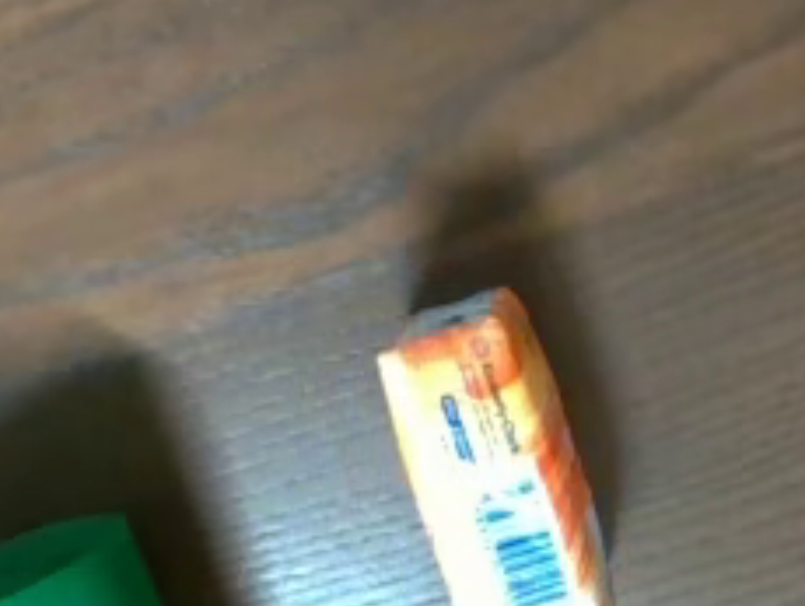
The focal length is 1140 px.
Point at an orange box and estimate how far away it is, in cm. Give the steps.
Location: (488, 450)
Edge pixels: (429, 529), (582, 480)
Size in pixels = sqrt((582 - 429)^2 + (529 - 480)^2) = 161 px
True size ≈ 3.0 cm
Distance from the camera = focal length * true size / size in pixels = 1140 * 3.0 / 161 = 21.2 cm
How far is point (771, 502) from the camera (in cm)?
25.7
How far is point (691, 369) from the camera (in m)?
0.255
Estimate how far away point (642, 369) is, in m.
0.256
